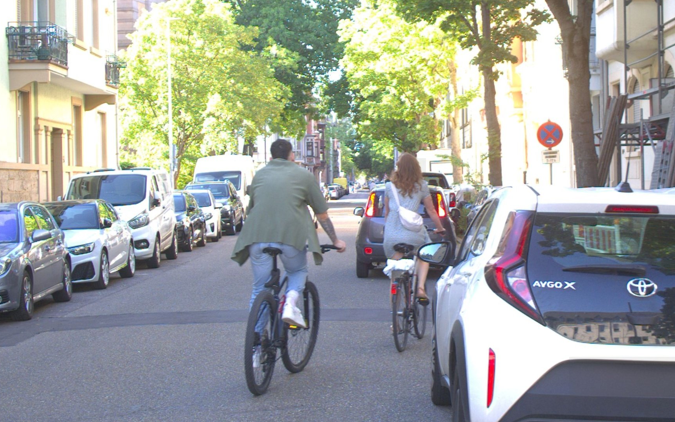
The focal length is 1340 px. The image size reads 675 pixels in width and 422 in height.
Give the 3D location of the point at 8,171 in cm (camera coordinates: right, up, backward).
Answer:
(-765, 90, -3107)

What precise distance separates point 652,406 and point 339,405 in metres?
3.49

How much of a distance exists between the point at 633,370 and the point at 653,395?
0.15m

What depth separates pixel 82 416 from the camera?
9.09 meters

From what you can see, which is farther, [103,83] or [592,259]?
[103,83]

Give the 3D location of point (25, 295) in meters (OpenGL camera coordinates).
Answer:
(-3.61, -0.97, -15.51)

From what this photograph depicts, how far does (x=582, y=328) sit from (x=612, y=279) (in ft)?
0.90

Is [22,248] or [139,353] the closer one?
[139,353]

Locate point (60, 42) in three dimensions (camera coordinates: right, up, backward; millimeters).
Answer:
(-6790, 4103, -32734)

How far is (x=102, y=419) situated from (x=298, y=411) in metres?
1.30

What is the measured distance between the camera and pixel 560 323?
6.20 metres

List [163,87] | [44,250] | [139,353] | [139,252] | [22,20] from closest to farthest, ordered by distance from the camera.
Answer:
[139,353], [44,250], [139,252], [22,20], [163,87]

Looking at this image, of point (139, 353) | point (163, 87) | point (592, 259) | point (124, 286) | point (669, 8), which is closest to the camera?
point (592, 259)

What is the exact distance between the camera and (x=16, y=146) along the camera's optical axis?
105 ft

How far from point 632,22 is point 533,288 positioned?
2307cm

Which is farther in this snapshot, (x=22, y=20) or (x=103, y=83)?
(x=103, y=83)

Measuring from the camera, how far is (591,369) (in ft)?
20.2

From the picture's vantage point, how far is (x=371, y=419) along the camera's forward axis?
8706mm

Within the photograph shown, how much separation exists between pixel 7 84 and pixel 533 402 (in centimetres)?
2682

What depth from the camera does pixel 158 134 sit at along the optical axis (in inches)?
2656

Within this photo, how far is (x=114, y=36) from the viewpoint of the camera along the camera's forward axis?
3911 centimetres

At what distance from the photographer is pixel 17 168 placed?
31.8 metres

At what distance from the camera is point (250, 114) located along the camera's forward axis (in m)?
61.8
